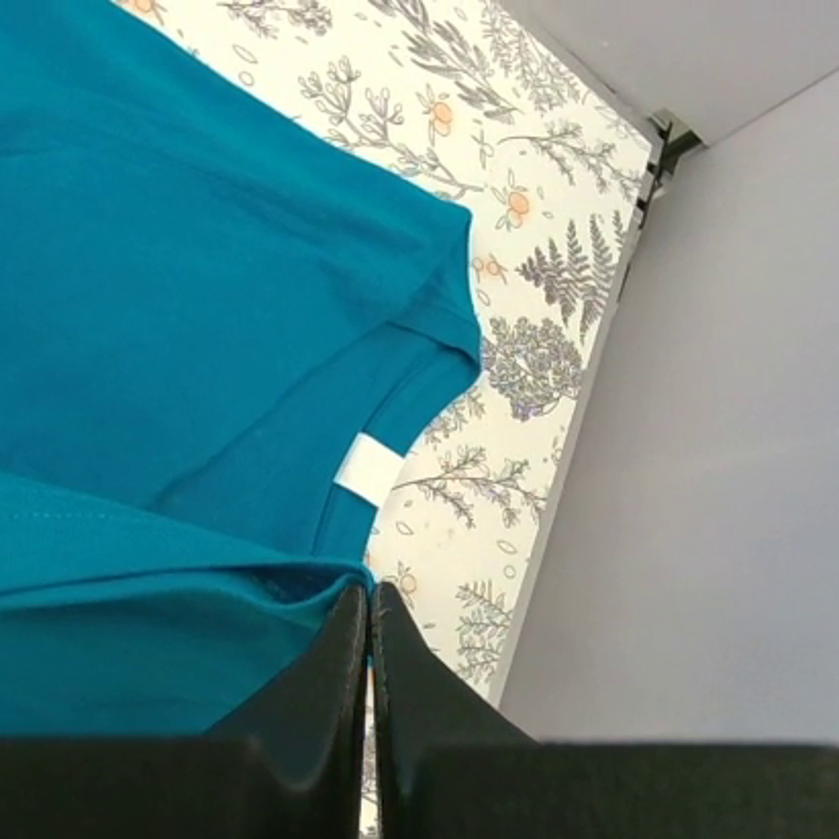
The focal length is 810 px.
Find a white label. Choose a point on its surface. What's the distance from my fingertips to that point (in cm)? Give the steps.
Where the fingertips would meet: at (368, 602), depth ≈ 14.9 cm
White label: at (368, 470), depth ≈ 33.2 cm
Ahead = object depth − fingertip depth = 33.2 − 14.9 = 18.3 cm
Right of the fingertips ≈ -0.2 cm
Down from the fingertips ≈ -3.1 cm
Straight-line distance = √(ahead² + right² + down²) = √(18.3² + (-0.2)² + (-3.1)²) = 18.6 cm
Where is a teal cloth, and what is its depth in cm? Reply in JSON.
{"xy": [70, 317], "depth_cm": 28.2}
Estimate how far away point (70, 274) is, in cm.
28.5
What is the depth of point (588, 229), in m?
0.432
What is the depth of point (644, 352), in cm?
44.3
